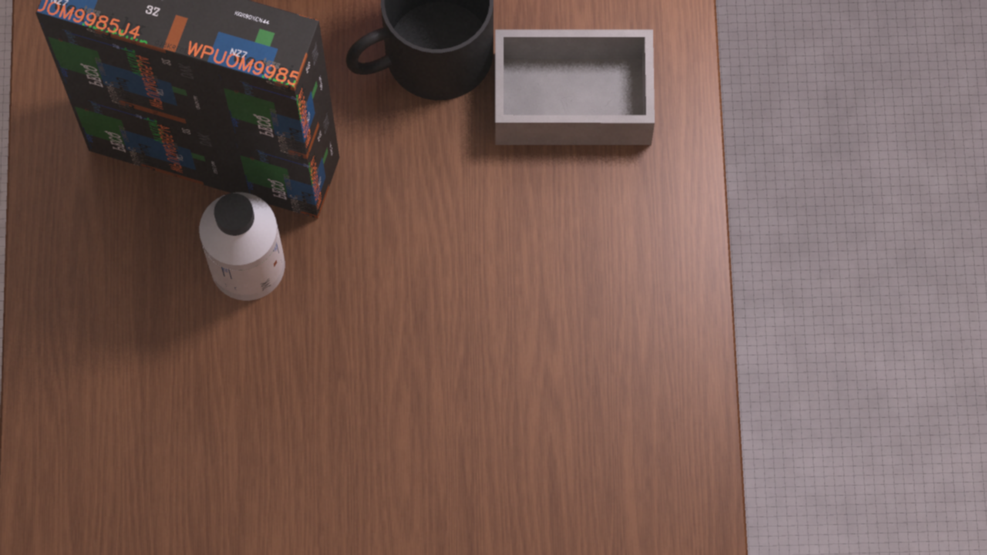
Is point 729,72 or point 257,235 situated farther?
point 729,72

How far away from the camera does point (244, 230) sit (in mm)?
2130

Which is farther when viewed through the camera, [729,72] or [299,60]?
[729,72]

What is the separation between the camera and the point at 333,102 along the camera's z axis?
7.520 ft

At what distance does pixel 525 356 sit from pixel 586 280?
8.1 cm

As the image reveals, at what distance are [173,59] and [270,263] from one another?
0.751ft

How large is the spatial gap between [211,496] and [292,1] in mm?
427

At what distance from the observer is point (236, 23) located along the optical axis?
6.601 ft

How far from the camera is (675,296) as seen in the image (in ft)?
7.344

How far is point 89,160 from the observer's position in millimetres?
2276

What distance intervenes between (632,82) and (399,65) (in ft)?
0.641

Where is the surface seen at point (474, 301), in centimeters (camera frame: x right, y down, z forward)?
(-1.5, 2.0, 223.7)

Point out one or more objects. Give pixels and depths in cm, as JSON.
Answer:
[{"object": "tray", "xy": [574, 87], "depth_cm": 229.3}, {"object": "mug", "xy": [431, 45], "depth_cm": 230.4}]

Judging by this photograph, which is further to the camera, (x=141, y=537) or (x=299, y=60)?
(x=141, y=537)

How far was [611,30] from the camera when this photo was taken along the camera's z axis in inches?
88.95

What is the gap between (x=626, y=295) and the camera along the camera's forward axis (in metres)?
2.239

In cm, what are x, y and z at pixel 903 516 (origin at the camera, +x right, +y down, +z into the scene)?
(45.2, 26.4, 307.5)

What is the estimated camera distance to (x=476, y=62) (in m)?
2.248
